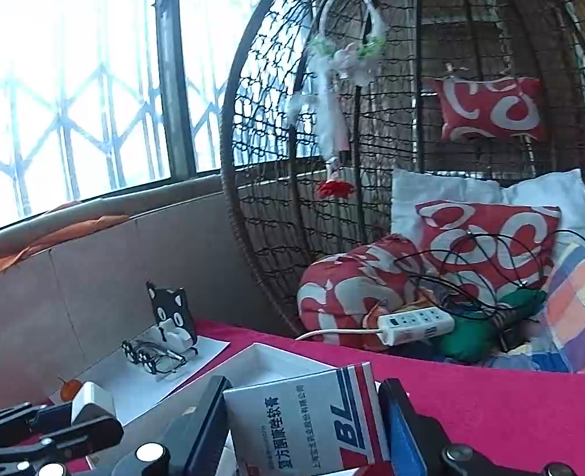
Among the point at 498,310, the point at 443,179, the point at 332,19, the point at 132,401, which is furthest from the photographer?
the point at 443,179

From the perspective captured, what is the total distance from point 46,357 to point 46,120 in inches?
21.69

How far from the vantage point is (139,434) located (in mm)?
364

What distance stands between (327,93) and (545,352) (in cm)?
63.5

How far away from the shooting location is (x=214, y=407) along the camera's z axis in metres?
0.095

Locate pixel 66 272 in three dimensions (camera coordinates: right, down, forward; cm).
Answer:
(-39.8, 4.6, 53.0)

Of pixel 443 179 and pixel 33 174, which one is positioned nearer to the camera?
pixel 33 174

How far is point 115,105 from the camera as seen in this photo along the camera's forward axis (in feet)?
2.717

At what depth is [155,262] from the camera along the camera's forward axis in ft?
2.303

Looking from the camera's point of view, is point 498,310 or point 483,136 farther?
point 483,136

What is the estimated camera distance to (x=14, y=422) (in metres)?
0.163

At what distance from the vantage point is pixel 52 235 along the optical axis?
1.731 feet

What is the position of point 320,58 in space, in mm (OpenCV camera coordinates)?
(56, -395, 701)

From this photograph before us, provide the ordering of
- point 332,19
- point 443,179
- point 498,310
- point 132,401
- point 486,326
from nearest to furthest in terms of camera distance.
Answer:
point 132,401
point 486,326
point 498,310
point 332,19
point 443,179

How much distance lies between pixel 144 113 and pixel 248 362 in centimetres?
77.2

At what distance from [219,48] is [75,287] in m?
0.990

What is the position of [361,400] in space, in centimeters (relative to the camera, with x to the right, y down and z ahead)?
(2.1, 4.9, 9.8)

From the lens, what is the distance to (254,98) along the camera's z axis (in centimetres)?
72.6

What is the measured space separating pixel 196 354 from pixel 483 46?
42.54 inches

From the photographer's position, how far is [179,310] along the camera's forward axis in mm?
566

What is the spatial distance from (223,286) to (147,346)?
1.031 feet

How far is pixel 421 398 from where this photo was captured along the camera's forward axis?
0.396m

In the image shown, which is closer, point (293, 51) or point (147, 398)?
point (147, 398)
